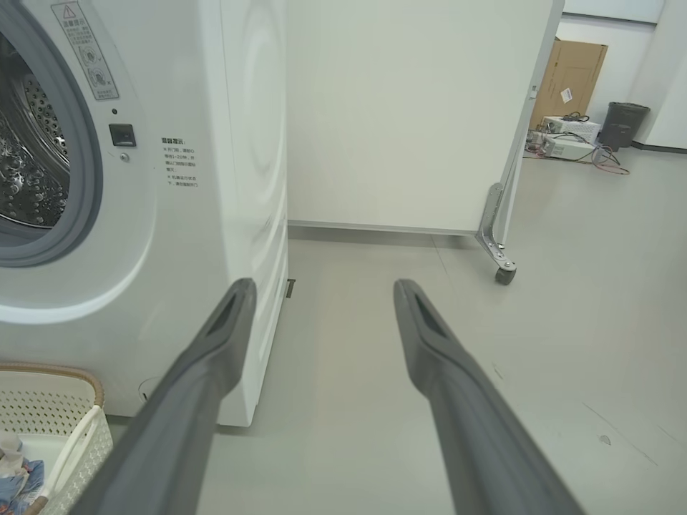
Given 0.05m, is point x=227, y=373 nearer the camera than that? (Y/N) N.
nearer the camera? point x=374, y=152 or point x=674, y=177 Point x=374, y=152.
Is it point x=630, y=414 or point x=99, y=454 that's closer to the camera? Point x=99, y=454.
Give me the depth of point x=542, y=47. Roughly 0.934m.
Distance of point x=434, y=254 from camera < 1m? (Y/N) N.
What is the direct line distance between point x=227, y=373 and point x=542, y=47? Roughly 1.139m.
